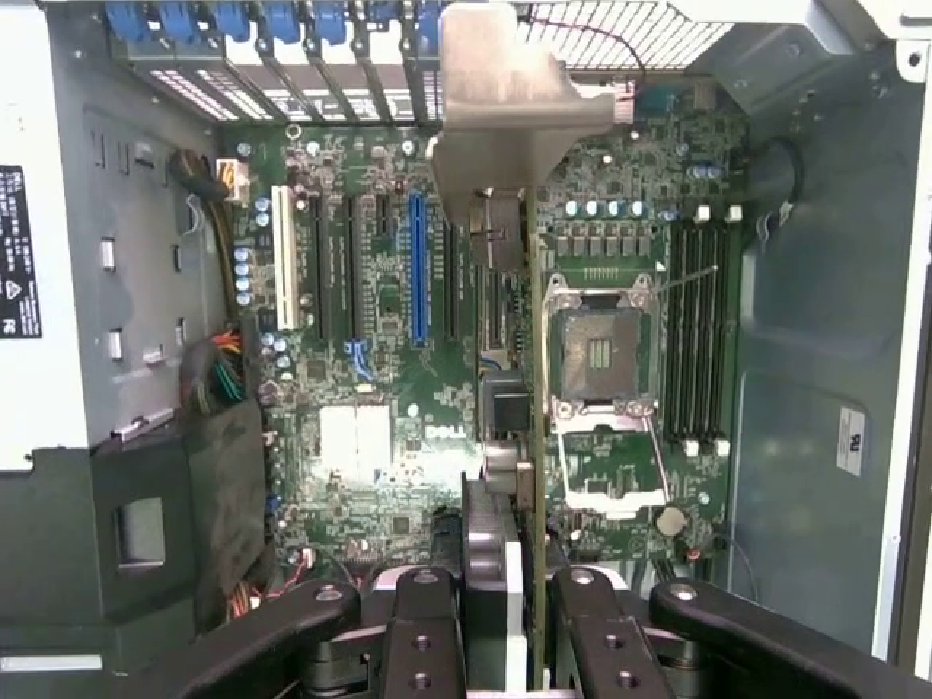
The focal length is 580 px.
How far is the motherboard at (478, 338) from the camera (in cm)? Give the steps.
True size: about 30.0 cm
Endpoints: (261, 352), (732, 322)
Size in pixels = sqrt((732 - 261)^2 + (352 - 322)^2) = 472 px
Depth = focal length * true size / size in pixels = 580 * 30.0 / 472 = 36.9 cm
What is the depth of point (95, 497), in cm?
22.5
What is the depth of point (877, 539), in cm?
23.9
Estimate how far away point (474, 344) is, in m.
0.368
